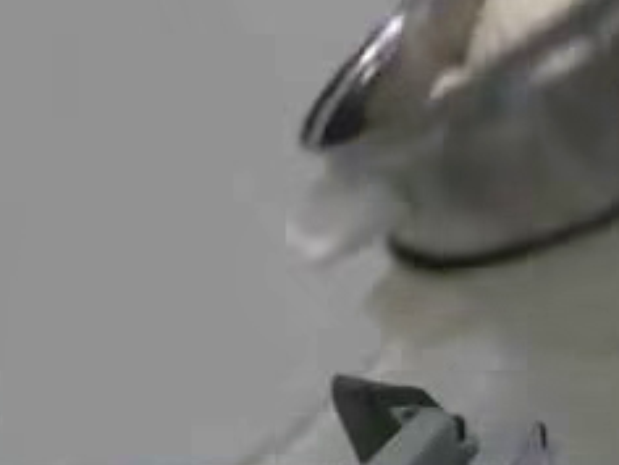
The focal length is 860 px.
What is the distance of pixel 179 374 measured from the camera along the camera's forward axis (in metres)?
0.698

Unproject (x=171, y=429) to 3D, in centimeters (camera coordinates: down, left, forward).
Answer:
(15.9, 11.3, 70.1)

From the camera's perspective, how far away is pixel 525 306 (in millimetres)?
368

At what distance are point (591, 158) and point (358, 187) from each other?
9.9 centimetres

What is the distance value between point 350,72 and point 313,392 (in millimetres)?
326

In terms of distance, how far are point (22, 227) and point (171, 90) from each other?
0.525 ft

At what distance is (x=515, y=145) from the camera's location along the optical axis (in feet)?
1.059

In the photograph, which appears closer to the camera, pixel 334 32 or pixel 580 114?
pixel 580 114

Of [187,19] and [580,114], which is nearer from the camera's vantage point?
[580,114]

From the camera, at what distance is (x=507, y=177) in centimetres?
33.3

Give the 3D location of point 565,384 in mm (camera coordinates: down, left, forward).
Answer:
(63, -104, 397)

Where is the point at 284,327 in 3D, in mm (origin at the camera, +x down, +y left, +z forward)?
(76, 23, 716)

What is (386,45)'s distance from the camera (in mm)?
496

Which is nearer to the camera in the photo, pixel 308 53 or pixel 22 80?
pixel 22 80

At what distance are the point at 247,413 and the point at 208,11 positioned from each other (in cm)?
32.4

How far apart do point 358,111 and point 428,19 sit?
8.0cm

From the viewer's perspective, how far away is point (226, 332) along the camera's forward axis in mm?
704

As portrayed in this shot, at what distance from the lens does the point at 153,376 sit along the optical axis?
693mm

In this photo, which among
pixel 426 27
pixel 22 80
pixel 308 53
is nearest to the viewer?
pixel 426 27

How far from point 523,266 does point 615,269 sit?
1.20 inches

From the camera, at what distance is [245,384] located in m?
0.713

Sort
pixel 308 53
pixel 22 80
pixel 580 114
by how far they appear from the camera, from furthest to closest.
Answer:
pixel 308 53 → pixel 22 80 → pixel 580 114

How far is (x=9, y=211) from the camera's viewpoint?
0.647 meters
